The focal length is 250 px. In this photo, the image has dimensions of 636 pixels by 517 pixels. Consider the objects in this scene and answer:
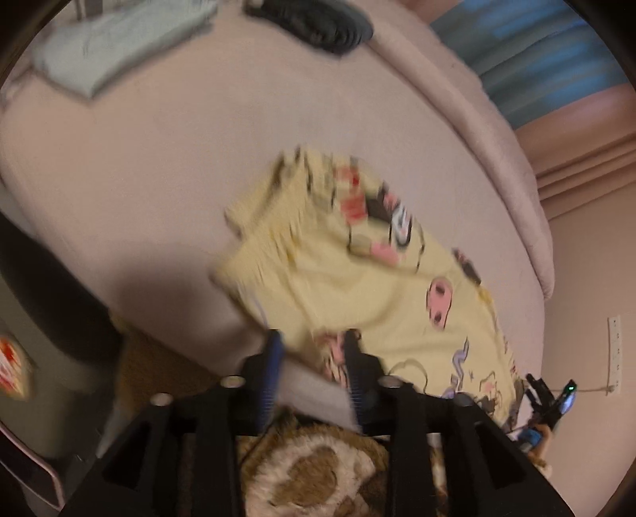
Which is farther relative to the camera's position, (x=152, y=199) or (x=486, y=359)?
(x=486, y=359)

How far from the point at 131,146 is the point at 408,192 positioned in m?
0.31

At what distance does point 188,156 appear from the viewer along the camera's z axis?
0.516ft

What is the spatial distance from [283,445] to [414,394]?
0.595 feet

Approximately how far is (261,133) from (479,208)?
1.524ft

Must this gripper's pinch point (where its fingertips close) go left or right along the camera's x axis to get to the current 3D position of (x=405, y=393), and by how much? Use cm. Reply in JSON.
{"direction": "right", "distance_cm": 2.9}

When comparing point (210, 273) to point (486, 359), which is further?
point (486, 359)

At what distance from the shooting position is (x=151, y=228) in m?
0.14

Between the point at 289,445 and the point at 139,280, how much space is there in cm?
19.0

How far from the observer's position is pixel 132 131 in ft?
0.44

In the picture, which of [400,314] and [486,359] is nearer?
[400,314]

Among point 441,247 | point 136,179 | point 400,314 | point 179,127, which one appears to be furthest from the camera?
point 441,247

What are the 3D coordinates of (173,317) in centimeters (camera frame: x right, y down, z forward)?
(-9.1, 3.0, 13.4)

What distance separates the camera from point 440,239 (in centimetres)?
30.4

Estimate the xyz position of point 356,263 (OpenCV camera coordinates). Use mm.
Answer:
(31, -6, 193)

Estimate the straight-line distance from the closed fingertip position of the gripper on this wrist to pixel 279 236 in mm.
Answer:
66

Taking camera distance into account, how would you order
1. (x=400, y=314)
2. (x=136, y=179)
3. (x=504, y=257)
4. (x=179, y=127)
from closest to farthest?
1. (x=136, y=179)
2. (x=179, y=127)
3. (x=400, y=314)
4. (x=504, y=257)

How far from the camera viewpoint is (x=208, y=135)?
0.17 m

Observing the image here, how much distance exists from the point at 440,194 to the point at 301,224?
0.29 meters

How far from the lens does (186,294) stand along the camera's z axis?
0.14 m

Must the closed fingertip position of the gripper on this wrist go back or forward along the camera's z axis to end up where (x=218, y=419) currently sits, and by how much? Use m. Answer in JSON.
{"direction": "back", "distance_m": 0.074}

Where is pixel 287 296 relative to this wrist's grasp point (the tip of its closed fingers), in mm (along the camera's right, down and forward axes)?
(-19, -18, 26)

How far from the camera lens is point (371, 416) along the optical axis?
66mm

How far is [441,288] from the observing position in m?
0.27

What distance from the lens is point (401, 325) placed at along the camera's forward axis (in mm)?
217

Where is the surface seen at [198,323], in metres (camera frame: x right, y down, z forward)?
(-0.077, 0.034, 0.142)

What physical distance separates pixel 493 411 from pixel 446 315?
28.3cm
